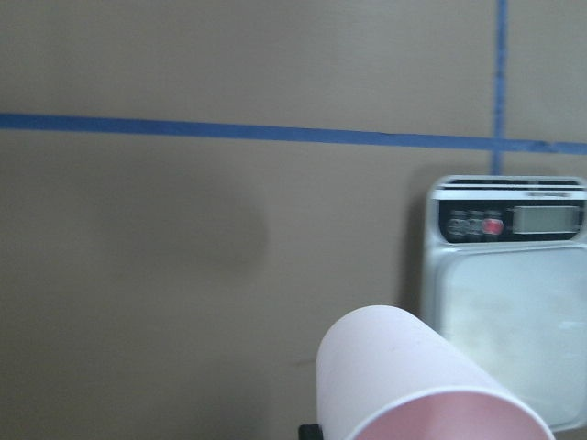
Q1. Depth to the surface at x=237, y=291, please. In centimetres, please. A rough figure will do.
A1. 30

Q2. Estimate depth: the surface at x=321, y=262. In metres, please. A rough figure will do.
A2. 0.31

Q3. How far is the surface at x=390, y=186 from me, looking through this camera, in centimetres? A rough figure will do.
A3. 32

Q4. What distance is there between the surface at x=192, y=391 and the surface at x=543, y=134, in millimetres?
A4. 338

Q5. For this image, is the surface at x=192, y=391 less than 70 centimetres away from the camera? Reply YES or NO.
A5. YES

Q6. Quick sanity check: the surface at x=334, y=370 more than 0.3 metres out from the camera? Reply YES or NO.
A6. NO

